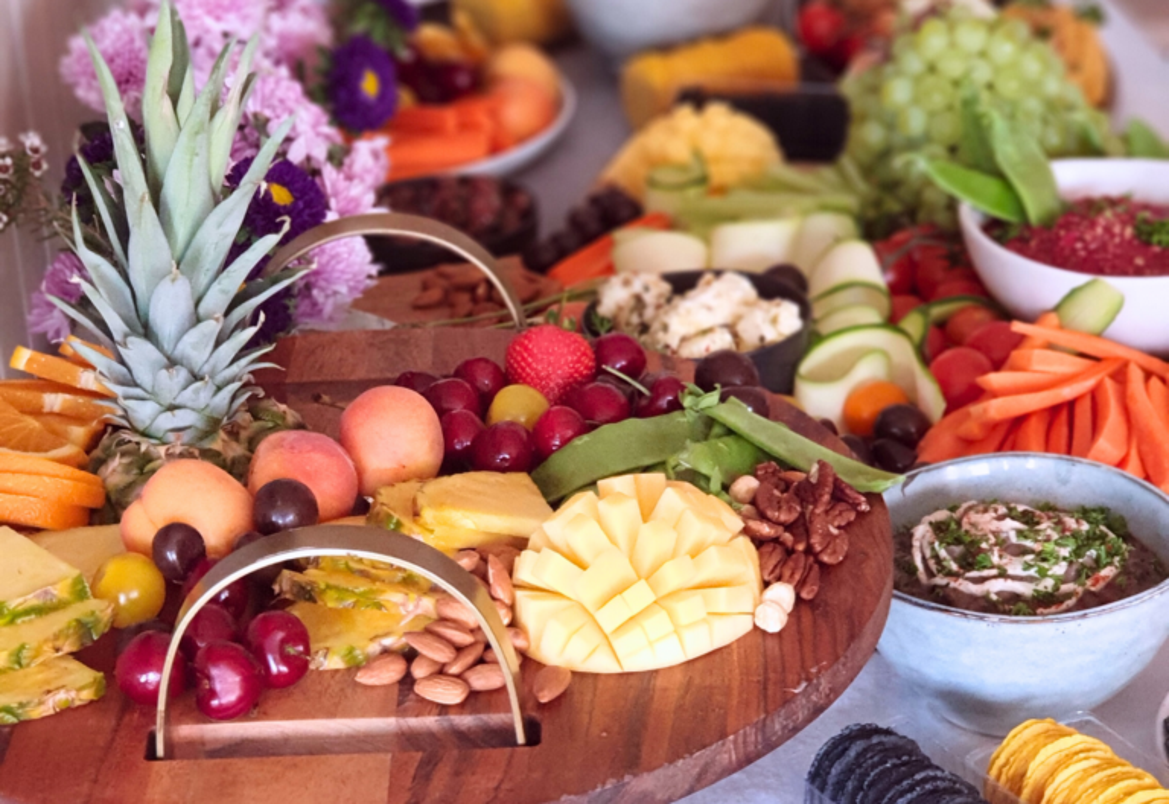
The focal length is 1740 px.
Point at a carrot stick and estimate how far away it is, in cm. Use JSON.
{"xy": [1046, 396], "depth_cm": 93.0}
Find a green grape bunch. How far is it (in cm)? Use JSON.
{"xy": [933, 108], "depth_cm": 124.5}
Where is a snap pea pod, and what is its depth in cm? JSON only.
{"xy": [798, 448], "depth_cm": 78.0}
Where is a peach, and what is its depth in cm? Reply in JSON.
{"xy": [189, 507], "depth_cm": 71.4}
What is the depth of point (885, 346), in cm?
103.3
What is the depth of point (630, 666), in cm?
67.5
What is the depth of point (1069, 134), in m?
1.23
